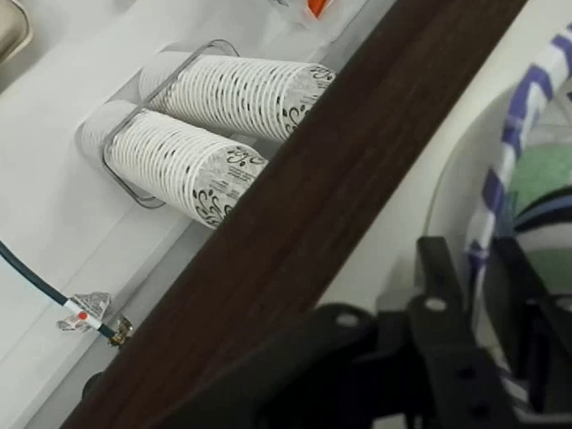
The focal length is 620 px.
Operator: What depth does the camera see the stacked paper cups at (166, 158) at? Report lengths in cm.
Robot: The distance from the camera to the stacked paper cups at (166, 158) is 63.7cm.
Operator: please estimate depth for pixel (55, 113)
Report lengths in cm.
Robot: Along the camera's viewing axis, pixel (55, 113) is 77.1cm out.
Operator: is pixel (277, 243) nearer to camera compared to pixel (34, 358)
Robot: yes
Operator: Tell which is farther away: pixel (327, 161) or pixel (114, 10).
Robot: Between pixel (327, 161) and pixel (114, 10), the more distant from the lens is pixel (114, 10).
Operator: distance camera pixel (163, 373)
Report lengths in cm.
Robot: The depth of pixel (163, 373) is 18.5cm.
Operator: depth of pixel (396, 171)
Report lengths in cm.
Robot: Along the camera's viewing axis, pixel (396, 171) is 18.5cm out.
